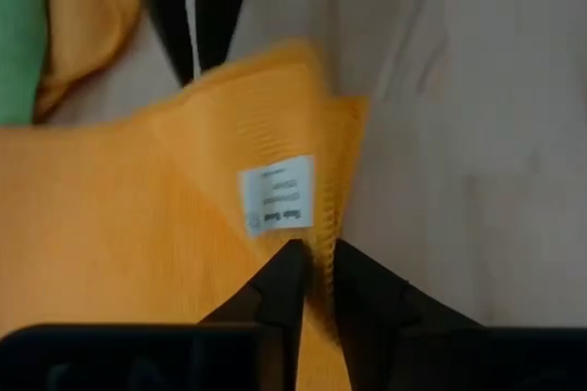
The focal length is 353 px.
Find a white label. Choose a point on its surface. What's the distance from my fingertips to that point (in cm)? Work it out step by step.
Where the fingertips would meet: pixel (323, 260), depth ≈ 11.0 cm
White label: pixel (279, 196), depth ≈ 11.3 cm
Forward = object depth − fingertip depth = 11.3 − 11.0 = 0.3 cm
Right of the fingertips ≈ -1.4 cm
Down from the fingertips ≈ -2.0 cm
Straight-line distance = √(forward² + right² + down²) = √(0.3² + (-1.4)² + (-2.0)²) = 2.5 cm
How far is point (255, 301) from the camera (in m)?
0.066
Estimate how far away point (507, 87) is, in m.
0.137
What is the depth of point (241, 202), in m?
0.124
